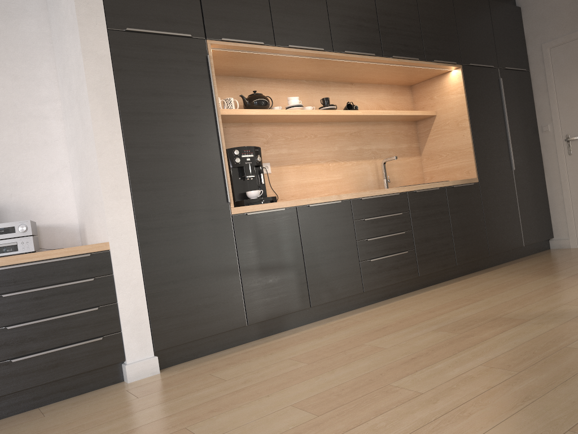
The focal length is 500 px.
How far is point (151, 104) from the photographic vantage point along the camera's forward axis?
2.85 m

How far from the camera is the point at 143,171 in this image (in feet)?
9.14

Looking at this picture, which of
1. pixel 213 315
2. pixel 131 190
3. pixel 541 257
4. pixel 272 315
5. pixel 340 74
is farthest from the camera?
pixel 541 257

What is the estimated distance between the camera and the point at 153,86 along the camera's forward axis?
113 inches

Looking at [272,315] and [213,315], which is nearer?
[213,315]

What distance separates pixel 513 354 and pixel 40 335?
221 centimetres

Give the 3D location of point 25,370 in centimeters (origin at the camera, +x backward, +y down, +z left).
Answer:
(-237, 73, 125)

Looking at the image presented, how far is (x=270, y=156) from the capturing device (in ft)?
13.1

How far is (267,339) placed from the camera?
124 inches

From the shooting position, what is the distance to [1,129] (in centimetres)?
293

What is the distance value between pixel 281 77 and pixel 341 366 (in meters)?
2.53

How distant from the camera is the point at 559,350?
218 cm

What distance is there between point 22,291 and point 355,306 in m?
2.21

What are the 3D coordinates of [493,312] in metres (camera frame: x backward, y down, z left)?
(-3.01, 0.57, -1.23)

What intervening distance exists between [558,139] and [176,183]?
163 inches

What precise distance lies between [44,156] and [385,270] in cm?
248

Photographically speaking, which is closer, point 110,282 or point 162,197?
point 110,282

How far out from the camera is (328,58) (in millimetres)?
3751

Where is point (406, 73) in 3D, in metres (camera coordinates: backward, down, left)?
(-4.53, -1.30, -1.06)

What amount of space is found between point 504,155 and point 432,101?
883 mm

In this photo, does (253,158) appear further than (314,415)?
Yes

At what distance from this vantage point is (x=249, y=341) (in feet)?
10.3

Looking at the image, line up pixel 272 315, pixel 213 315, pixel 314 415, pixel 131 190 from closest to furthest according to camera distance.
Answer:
pixel 314 415, pixel 131 190, pixel 213 315, pixel 272 315
